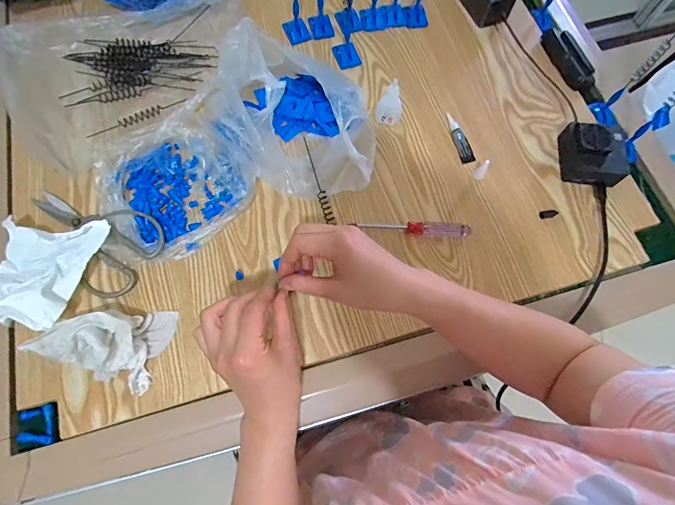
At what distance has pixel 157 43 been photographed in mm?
596

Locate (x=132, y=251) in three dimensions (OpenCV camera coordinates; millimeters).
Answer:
(-249, -1, 474)

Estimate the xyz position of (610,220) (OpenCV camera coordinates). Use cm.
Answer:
(36.2, -4.2, 51.7)

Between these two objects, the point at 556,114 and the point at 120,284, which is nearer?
the point at 120,284

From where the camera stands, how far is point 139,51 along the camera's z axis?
58.9 centimetres

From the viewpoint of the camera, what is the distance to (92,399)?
0.426 metres

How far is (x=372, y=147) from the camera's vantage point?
53.2 centimetres

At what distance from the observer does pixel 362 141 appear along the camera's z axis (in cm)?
53.2

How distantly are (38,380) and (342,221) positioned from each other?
389mm

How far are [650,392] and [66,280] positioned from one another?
22.13 inches

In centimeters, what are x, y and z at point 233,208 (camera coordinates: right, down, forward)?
(-13.3, -5.6, 50.1)

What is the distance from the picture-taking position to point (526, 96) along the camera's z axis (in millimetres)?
588

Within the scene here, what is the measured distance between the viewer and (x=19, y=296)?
406 mm

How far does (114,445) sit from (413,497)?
38.0 centimetres

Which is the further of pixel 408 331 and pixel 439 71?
pixel 439 71

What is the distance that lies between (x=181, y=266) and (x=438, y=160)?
367 mm

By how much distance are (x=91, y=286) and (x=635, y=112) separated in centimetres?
82.7

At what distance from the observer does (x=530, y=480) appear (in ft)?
0.867

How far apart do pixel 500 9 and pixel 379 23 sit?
0.603 feet

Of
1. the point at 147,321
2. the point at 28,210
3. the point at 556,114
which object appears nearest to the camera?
the point at 147,321

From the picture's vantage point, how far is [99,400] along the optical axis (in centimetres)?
42.8

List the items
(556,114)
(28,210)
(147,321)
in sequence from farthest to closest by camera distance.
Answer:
(556,114)
(28,210)
(147,321)

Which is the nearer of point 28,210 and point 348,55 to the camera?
point 28,210
